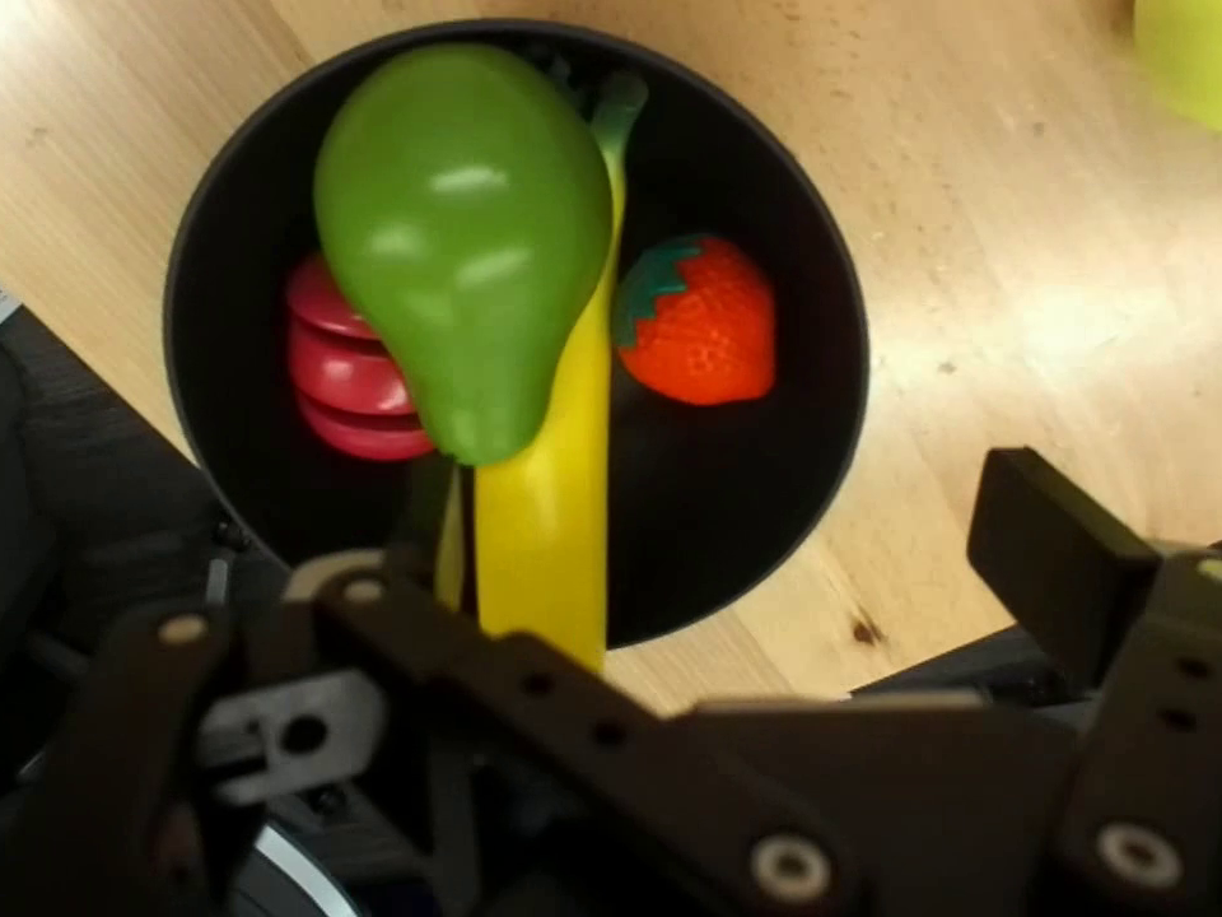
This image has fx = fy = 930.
For an arm entering from the right edge of the camera's view, which of the red strawberry located at column 708, row 317 or the green pear is first in line?
the red strawberry

Counting the red strawberry located at column 708, row 317 and the green pear, how many lie further left in the image than the green pear: one or none?
none

After mirroring the image left-to-right, which would appear higher, the red strawberry located at column 708, row 317 or the yellow banana?
the red strawberry

Which of the yellow banana or the red strawberry located at column 708, row 317 has the larger y coordinate if y increases upward in the image?
the red strawberry

